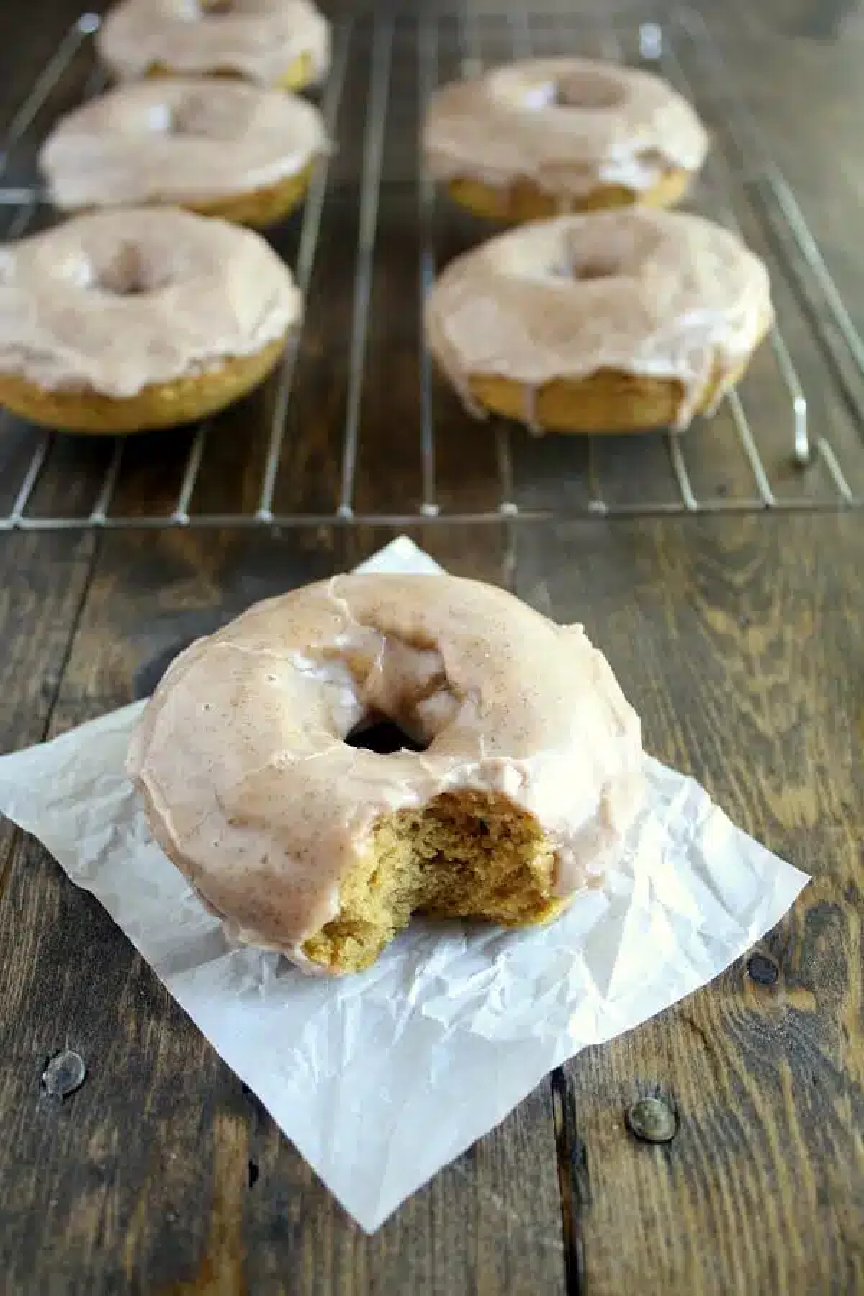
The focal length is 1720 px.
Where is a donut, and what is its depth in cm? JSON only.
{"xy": [403, 808], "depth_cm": 27.2}
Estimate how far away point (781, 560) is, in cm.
36.4
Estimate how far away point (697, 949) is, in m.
0.284
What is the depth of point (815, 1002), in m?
0.282
